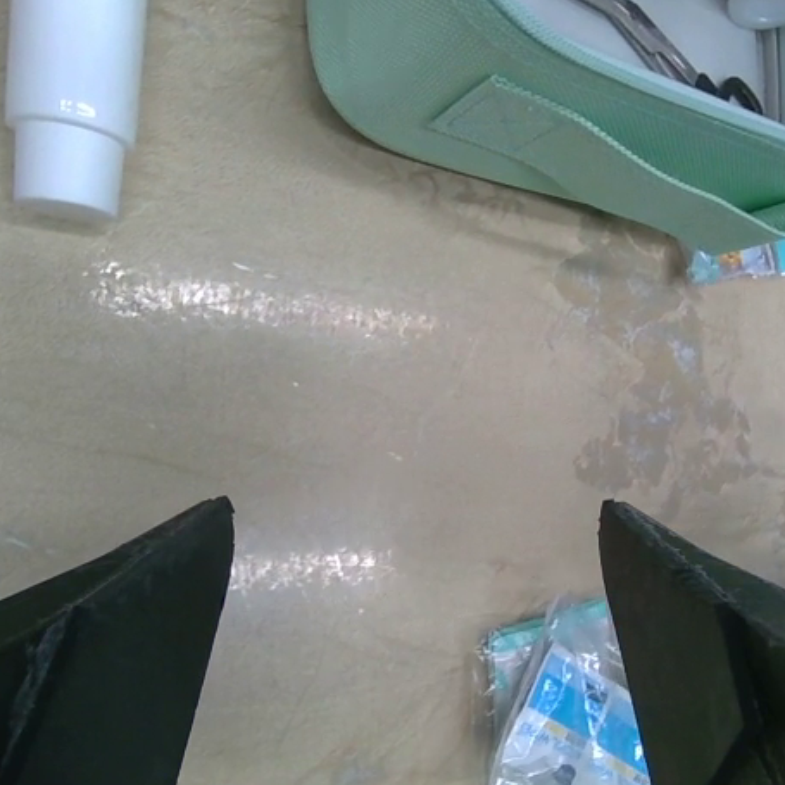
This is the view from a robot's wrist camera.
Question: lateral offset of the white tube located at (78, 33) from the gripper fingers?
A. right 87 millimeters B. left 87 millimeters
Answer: B

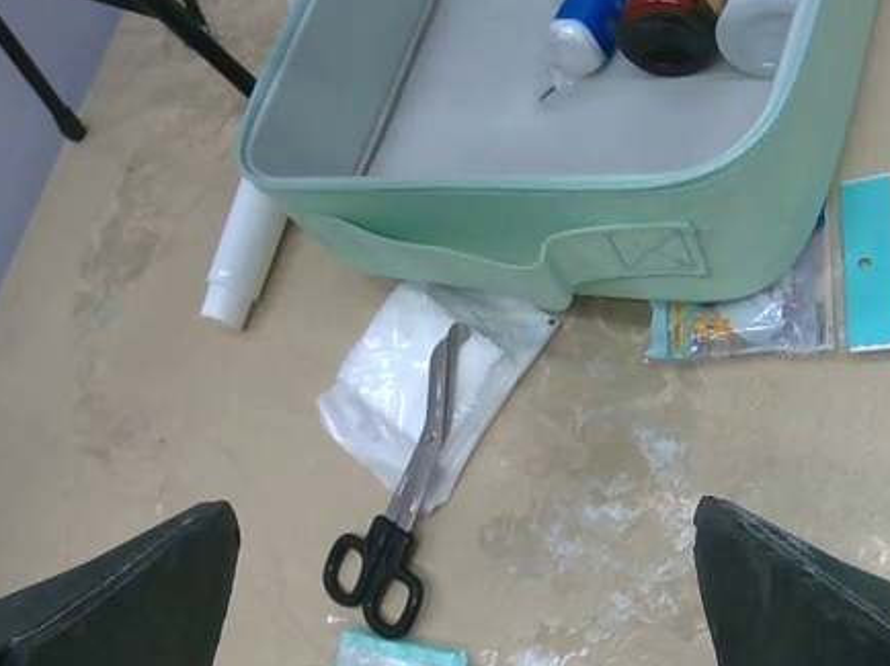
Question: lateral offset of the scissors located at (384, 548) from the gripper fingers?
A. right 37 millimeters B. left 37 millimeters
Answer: B

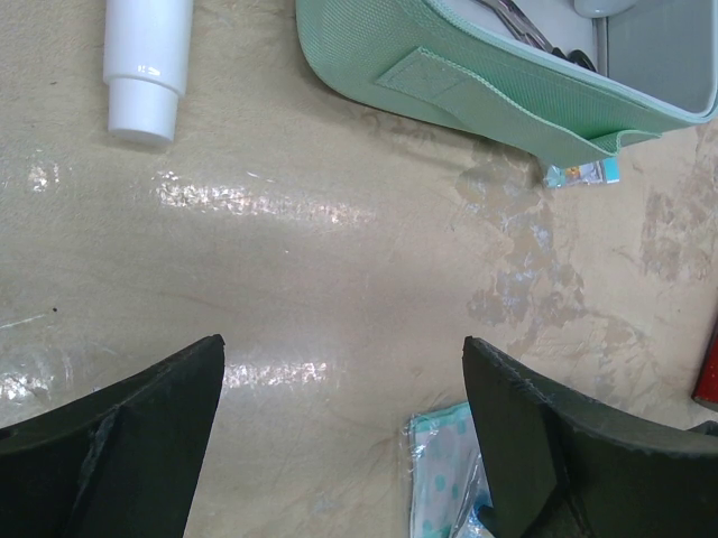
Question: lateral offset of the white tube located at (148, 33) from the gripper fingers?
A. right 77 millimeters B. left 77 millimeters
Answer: B

